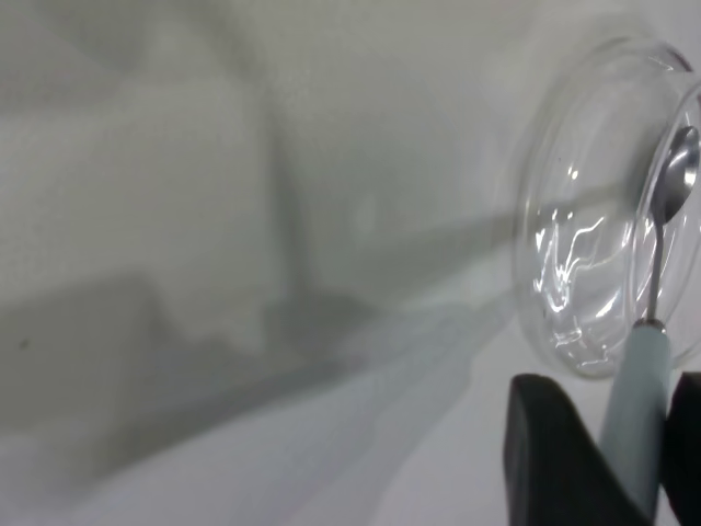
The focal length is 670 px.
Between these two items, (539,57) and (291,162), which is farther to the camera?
(539,57)

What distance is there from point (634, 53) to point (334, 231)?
0.367ft

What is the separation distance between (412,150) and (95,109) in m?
0.06

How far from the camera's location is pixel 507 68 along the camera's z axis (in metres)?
0.15

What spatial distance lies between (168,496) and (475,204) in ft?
0.29

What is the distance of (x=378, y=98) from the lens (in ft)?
0.41

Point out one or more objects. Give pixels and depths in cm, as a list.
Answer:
- lid (581,252): 18.7 cm

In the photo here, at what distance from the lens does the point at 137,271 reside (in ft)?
0.33

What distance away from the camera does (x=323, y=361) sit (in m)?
0.13

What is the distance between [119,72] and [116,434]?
0.176 feet

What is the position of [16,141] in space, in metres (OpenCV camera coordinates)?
(-0.043, -0.016, 0.086)

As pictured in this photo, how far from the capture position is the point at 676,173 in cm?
21.1

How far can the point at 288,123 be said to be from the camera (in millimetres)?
113

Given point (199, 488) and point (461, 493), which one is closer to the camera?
point (199, 488)

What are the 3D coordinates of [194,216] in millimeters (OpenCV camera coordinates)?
(-26, -9, 105)

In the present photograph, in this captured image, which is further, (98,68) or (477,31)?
(477,31)

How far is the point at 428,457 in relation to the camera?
0.16 m

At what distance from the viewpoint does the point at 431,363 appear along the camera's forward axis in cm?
15.3
